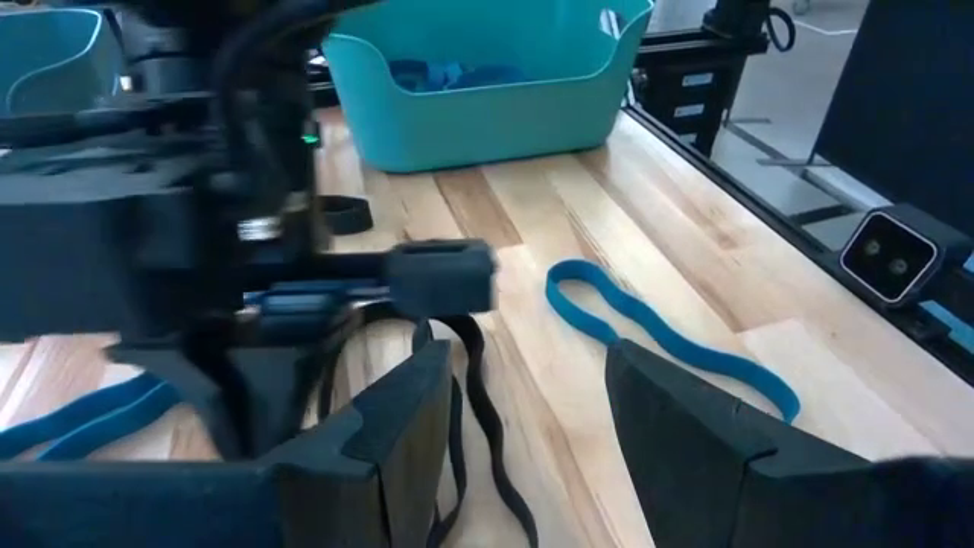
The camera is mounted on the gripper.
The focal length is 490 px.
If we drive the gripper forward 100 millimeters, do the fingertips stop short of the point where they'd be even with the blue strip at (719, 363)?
Yes.
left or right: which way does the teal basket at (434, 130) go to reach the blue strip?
right
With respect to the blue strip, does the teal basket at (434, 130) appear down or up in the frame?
up
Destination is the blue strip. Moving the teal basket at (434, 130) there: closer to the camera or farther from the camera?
closer
